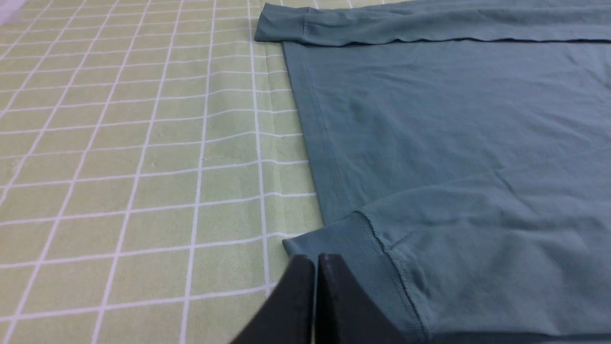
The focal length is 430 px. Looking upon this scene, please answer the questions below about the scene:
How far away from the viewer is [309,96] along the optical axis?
1.404 feet

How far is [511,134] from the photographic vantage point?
375 mm

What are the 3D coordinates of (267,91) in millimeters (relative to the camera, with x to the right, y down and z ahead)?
(-41, -87, 436)

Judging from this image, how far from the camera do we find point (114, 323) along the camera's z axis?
0.245m

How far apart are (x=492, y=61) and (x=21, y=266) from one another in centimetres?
46.9

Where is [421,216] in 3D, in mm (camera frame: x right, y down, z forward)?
(80, 28, 303)

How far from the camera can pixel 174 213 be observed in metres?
0.309

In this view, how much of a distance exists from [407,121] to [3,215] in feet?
1.083

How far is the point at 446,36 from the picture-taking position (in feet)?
1.688

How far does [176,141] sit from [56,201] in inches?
4.08

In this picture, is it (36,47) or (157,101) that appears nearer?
(157,101)

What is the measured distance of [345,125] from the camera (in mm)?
389

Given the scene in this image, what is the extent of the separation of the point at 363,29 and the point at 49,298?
1.391 ft

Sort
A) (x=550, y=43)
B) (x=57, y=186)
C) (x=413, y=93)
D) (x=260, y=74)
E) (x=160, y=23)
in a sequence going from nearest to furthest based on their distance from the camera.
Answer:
(x=57, y=186)
(x=413, y=93)
(x=260, y=74)
(x=550, y=43)
(x=160, y=23)

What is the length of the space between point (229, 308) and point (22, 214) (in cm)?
17.9

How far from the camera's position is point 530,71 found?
45.4cm

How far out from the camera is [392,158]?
35.2cm

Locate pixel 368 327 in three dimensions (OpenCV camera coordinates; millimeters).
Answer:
(11, 27, 78)

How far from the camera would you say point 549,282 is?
0.854ft

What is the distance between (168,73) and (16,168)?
0.181 metres

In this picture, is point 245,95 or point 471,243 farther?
point 245,95

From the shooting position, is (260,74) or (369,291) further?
(260,74)

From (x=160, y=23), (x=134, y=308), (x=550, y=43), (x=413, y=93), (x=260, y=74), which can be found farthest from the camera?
(x=160, y=23)
